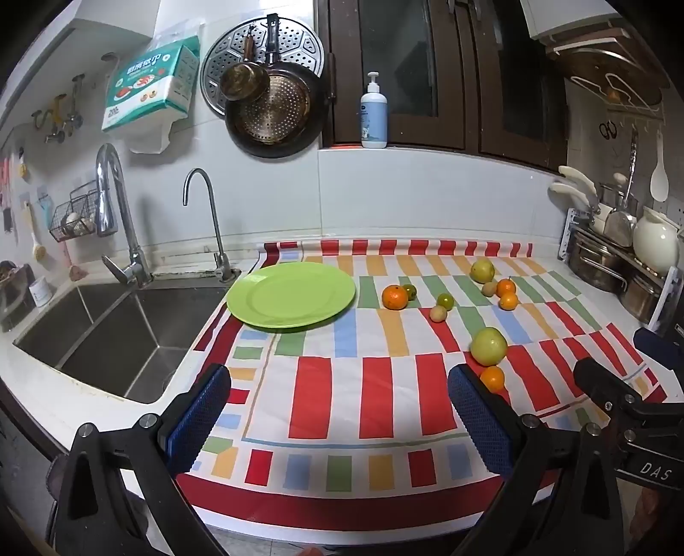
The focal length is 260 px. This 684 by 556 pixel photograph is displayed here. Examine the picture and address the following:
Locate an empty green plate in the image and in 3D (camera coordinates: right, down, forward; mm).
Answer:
(290, 295), at (-84, 9, 454)

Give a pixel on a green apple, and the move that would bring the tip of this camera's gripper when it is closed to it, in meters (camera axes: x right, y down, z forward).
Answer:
(488, 347), offset (0.183, 0.034, 0.147)

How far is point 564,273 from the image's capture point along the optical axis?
518mm

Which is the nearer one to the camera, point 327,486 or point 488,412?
point 488,412

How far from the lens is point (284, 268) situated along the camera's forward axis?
1.735 ft

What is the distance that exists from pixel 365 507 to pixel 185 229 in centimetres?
71.3

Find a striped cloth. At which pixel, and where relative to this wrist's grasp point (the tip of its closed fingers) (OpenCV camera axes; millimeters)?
(342, 385), offset (5, 73, 156)

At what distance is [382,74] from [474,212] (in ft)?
1.384

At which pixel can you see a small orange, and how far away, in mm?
(493, 378), 246 mm

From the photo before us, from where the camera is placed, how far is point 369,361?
31.8cm

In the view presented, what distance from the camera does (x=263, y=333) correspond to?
368 millimetres

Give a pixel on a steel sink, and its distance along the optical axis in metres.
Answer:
(115,333), 0.475 metres

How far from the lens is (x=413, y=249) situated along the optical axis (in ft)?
1.986

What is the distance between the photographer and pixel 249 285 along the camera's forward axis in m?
0.471

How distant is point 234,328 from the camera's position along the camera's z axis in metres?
0.377

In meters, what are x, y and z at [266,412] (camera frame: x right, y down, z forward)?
(-0.077, 0.131, 0.253)

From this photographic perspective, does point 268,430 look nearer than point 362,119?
Yes

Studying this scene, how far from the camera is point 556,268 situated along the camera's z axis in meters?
0.547

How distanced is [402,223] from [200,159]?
521 millimetres

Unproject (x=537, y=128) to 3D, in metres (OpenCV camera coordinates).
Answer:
(0.581, -0.474, 0.491)

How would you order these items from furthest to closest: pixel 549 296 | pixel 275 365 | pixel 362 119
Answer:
1. pixel 362 119
2. pixel 549 296
3. pixel 275 365

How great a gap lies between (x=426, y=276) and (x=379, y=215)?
187 millimetres
